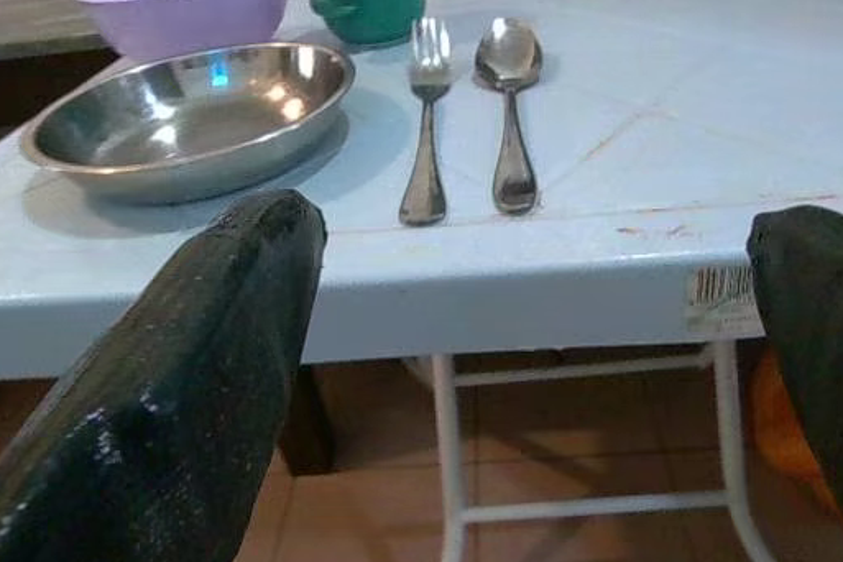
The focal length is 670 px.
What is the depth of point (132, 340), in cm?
6.3
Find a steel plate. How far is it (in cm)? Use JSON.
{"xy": [191, 120], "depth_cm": 37.5}
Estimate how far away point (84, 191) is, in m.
0.326
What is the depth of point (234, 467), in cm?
7.0
